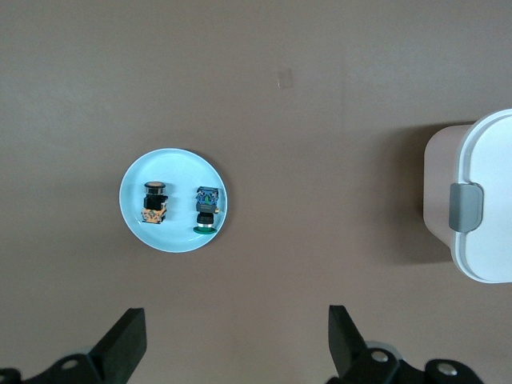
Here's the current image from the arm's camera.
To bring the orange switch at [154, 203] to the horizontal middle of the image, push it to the right.
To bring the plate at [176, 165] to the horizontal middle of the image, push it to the right.
